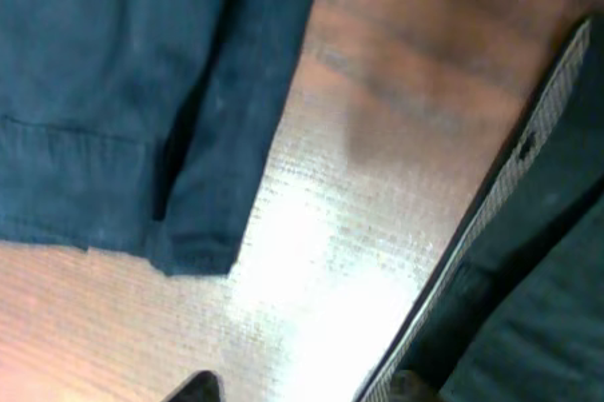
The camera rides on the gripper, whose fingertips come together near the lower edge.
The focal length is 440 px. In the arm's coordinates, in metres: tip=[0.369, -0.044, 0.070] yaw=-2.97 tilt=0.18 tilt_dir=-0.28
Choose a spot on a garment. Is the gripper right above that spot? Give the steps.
Garment: pixel (80, 114)
Going straight down, the gripper lands at: (339, 255)
Offset right in the image ≈ -0.076 m
Offset up in the image ≈ 0.053 m
Image right, in the arm's axes = (cos(yaw), sin(yaw)) = (cos(-2.97), sin(-2.97)) = (-0.985, -0.171)
Image up, in the arm's axes = (-sin(yaw), cos(yaw)) = (0.171, -0.985)
Move = offset right × image right + offset up × image up = -0.076 × (-0.985, -0.171) + 0.053 × (0.171, -0.985) = (0.084, -0.039) m
Target = tip + move = (0.369, -0.044) + (0.084, -0.039) = (0.453, -0.083) m
Length of the move = √(0.084² + (-0.039)²) = 0.093 m
Lined up (within 0.02 m)? 0.093 ≥ 0.02, so no
